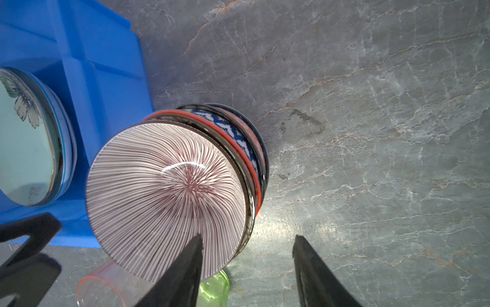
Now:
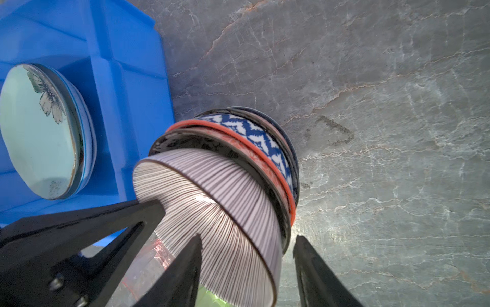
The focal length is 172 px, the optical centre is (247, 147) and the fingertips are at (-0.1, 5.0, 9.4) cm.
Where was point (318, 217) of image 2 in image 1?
[297, 206]
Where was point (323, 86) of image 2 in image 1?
[295, 81]
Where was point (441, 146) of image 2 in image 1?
[402, 133]
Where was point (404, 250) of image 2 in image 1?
[375, 231]
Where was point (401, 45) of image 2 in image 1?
[362, 40]
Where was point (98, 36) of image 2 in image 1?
[69, 36]
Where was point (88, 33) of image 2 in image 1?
[58, 33]
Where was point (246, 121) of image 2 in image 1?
[214, 114]
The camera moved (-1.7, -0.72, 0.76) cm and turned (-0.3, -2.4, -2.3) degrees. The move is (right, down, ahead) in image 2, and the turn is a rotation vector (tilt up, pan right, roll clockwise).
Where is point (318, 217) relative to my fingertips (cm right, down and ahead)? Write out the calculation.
Match in image 1: (297, 206)
Lens distortion: small
With the camera's turn undone = (297, 206) rotated by (0.3, 2.4, 2.3) degrees = (302, 208)
Disparity in x = 302 − 318 = -16 px
Pixels from centre = 302 − 247 = 55 px
Depth = (focal length × move right − pixels from centre × move ahead) / disparity = (172 × (-1.7) − 55 × 0.76) / (-16) = (-292.4 − 41.8) / (-16) = -334.2 / (-16) = 20.9 cm
Right of the camera ≈ 8.6 cm
Down from the camera ≈ 7.9 cm
Offset = (right, down, depth) − fingertips = (8.6, 7.9, 20.9) − (-0.1, 5.0, 9.4) = (8.7, 2.9, 11.5) cm
Between the fingers? no
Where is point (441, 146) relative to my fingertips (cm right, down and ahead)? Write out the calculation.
Match in image 1: (402, 133)
Lens distortion: small
With the camera's turn undone = (402, 133) rotated by (0.3, 2.4, 2.3) degrees = (416, 138)
Disparity in x = 416 − 441 = -25 px
Pixels from centre = 416 − 247 = 169 px
Depth = (focal length × move right − pixels from centre × move ahead) / disparity = (172 × (-1.7) − 169 × 0.76) / (-25) = (-292.4 − 128.44) / (-25) = -420.84 / (-25) = 16.8 cm
Right of the camera = (x − centre x) × depth / focal length = (441 − 247) × 16.8 / 172 = 18.9 cm
Down from the camera = (y − centre y) × depth / focal length = (146 − 147) × 16.8 / 172 = -0.1 cm
Offset = (right, down, depth) − fingertips = (18.9, -0.1, 16.8) − (-0.1, 5.0, 9.4) = (19.0, -5.1, 7.4) cm
Between the fingers? no
